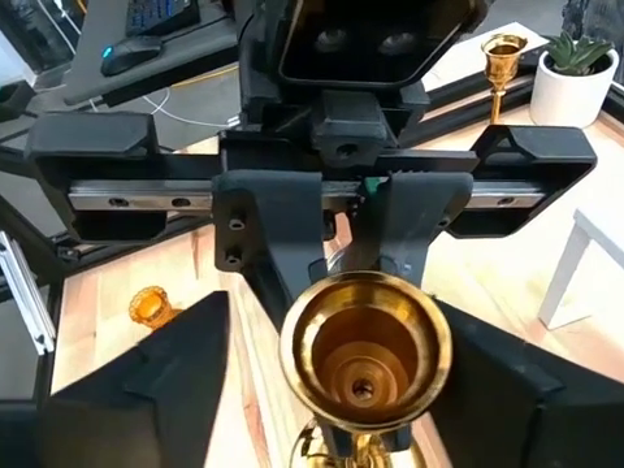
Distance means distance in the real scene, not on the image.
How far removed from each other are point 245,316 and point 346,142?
36.3 centimetres

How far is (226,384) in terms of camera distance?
0.420m

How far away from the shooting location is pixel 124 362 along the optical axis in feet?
0.212

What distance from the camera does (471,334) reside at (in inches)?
3.16

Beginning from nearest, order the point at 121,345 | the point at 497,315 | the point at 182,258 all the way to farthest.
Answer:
the point at 497,315, the point at 121,345, the point at 182,258

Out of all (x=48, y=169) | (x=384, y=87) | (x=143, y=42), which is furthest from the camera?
(x=143, y=42)

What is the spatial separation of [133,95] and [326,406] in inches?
34.73

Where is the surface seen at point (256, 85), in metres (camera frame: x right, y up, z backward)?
(-0.019, 0.050, -0.140)

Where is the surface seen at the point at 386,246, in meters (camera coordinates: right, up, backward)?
(0.023, -0.004, -0.133)

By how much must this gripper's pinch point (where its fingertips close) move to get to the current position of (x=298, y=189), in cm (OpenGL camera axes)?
(-0.7, 3.2, -1.3)

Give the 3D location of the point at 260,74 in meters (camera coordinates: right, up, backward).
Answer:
(-0.018, 0.055, -0.143)

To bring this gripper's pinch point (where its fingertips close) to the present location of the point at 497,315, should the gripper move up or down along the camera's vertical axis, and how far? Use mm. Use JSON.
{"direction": "down", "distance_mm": 58}

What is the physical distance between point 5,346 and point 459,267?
1.833 metres

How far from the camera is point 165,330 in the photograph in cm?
7.8

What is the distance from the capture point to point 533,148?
0.147m

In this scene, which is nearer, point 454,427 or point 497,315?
point 454,427

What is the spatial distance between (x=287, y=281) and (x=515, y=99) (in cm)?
56.5

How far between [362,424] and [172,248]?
52.3 centimetres

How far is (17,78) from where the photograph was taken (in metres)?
3.406

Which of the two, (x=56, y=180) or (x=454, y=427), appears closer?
(x=454, y=427)

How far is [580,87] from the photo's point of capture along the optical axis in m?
0.497

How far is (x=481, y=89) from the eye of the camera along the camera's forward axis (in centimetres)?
61.2

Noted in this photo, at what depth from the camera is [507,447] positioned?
0.221ft

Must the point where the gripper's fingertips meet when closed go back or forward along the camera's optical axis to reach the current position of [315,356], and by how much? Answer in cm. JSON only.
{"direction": "back", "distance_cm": 2.5}

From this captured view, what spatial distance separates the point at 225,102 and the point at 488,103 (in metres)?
2.027

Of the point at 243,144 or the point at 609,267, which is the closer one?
the point at 243,144

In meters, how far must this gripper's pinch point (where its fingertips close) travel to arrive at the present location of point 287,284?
0.015
